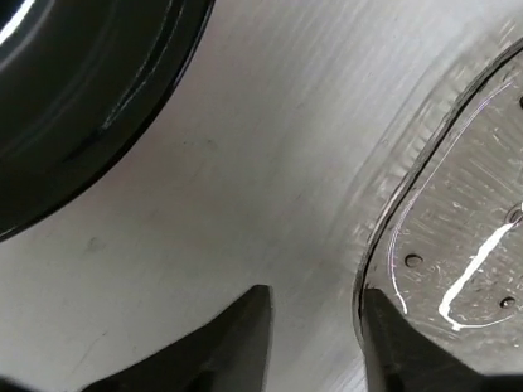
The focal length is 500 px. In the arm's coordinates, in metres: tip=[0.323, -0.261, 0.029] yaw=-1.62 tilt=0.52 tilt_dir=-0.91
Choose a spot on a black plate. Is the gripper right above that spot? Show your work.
Black plate: at (69, 33)
Going straight down, the gripper lands at: (298, 272)
Offset right in the image ≈ -0.048 m
Offset up in the image ≈ 0.079 m
Image right, in the arm's axes = (cos(yaw), sin(yaw)) = (cos(-1.62), sin(-1.62)) = (-0.049, -0.999)
Image up, in the arm's axes = (-sin(yaw), cos(yaw)) = (0.999, -0.049)
Move = offset right × image right + offset up × image up = -0.048 × (-0.049, -0.999) + 0.079 × (0.999, -0.049) = (0.081, 0.044) m
Target = tip + move = (0.323, -0.261) + (0.081, 0.044) = (0.404, -0.217) m
Length of the move = √(0.081² + 0.044²) = 0.092 m
Lined up (within 0.02 m)? 0.092 ≥ 0.02, so no
